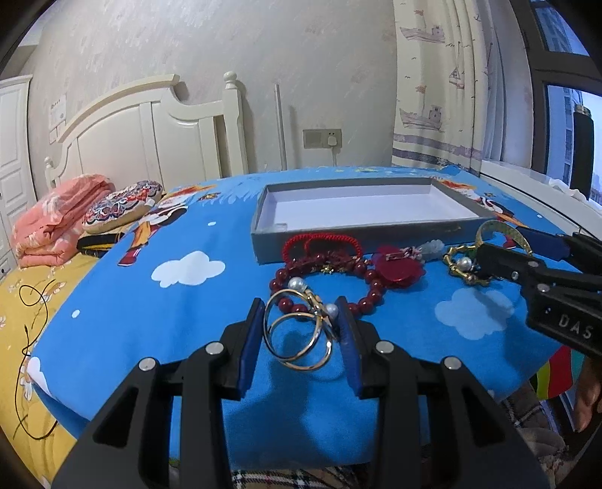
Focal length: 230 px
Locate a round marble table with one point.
I can't answer that: there isn't a round marble table in the photo.
please estimate depth for the surface at <227, 368>
about 6.8 cm
Is the surface at <101, 256> or the surface at <275, 53> the nearer one?
the surface at <101, 256>
